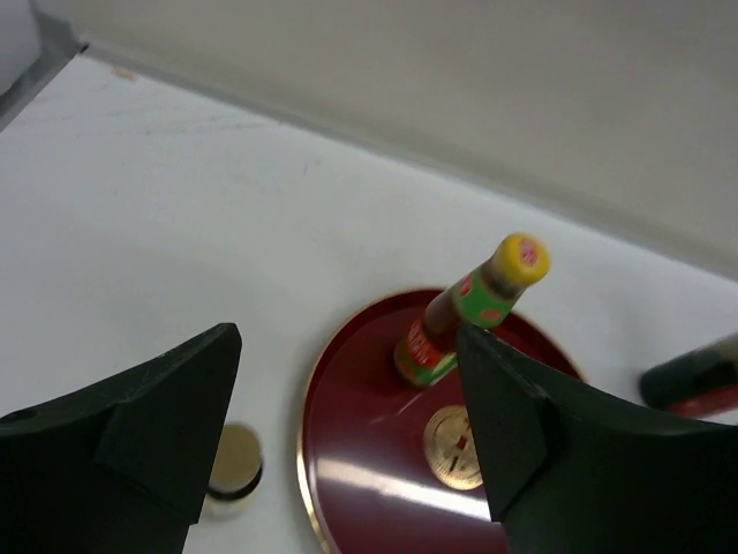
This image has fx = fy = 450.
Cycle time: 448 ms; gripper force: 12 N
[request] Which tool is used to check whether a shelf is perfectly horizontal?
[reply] A spirit level
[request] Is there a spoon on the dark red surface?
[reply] No, there isn't.
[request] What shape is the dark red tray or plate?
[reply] It is round, with a curved rim.
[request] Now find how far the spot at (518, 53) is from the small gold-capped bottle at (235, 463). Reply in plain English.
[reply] Looks like 474 millimetres.
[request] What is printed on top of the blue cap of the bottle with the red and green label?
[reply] The cap on that bottle is yellow, not blue, and it has a reddish mark on top.
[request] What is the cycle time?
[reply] 448 ms
